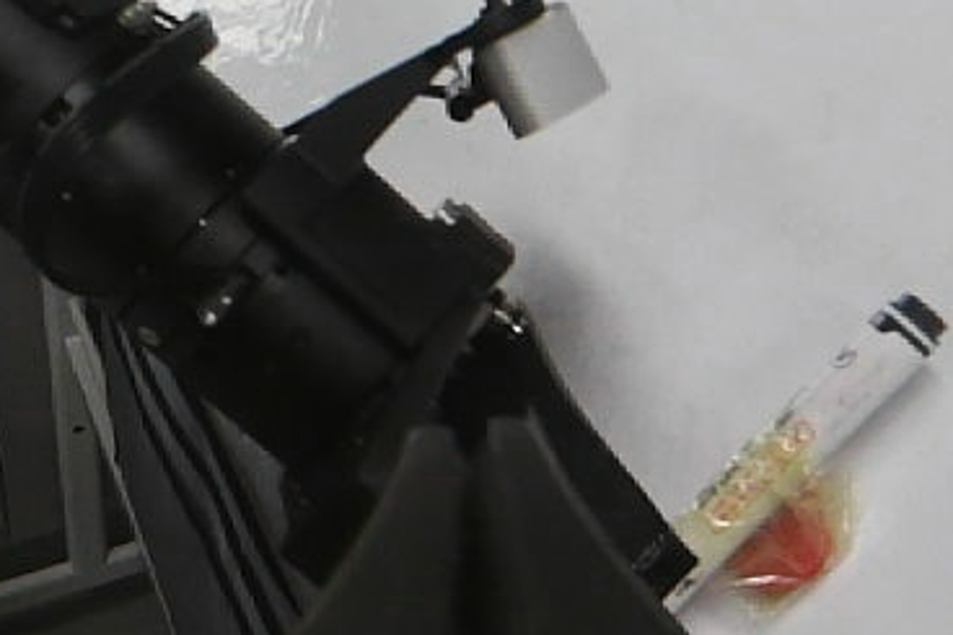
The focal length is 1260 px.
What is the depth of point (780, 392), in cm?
33.2
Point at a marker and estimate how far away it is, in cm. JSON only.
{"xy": [907, 330], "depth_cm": 32.2}
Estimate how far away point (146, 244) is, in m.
0.256
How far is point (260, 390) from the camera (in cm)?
25.9
